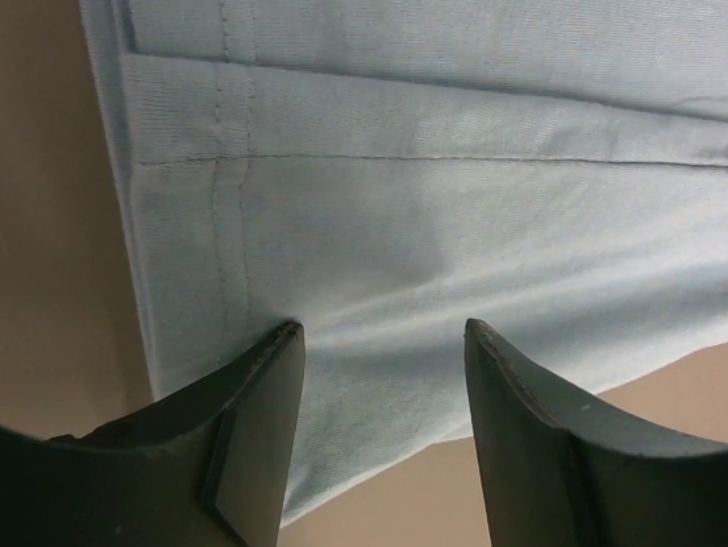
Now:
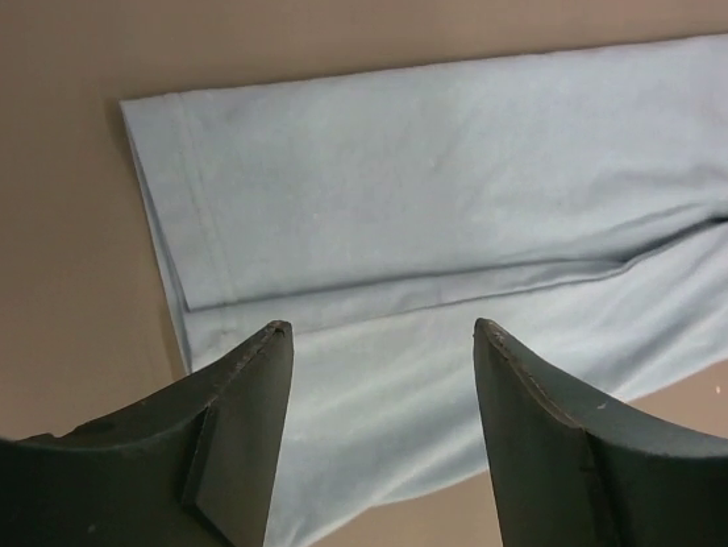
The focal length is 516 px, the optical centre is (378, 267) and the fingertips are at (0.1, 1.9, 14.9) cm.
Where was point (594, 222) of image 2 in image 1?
out of view
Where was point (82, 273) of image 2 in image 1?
out of view
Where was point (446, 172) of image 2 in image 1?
out of view
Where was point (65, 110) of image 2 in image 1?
out of view
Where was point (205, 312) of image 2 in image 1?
[178, 61]
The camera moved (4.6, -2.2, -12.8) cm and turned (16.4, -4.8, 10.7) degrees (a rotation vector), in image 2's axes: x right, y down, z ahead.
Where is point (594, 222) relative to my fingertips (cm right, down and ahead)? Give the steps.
In image 1: out of view, so can't triangulate
Depth: about 31.8 cm
Right of the camera = (x - centre x) * depth / focal length = (594 - 378) * 31.8 / 516 = 13.3 cm
Down from the camera = (y - centre y) * depth / focal length = (222 - 267) * 31.8 / 516 = -2.8 cm
Offset = (right, down, depth) - fingertips = (13.3, -2.8, 31.8) - (0.1, 1.9, 14.9) = (13.2, -4.7, 16.9) cm
Between the fingers? no
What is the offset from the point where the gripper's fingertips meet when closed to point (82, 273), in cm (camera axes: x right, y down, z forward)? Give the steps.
In image 1: out of view, so can't triangulate
Depth: about 21.3 cm
Right of the camera = (x - centre x) * depth / focal length = (82 - 378) * 21.3 / 516 = -12.2 cm
Down from the camera = (y - centre y) * depth / focal length = (273 - 267) * 21.3 / 516 = 0.2 cm
Offset = (right, down, depth) - fingertips = (-12.2, 0.2, 21.3) - (0.1, 1.9, 14.9) = (-12.3, -1.7, 6.4) cm
Between the fingers? no
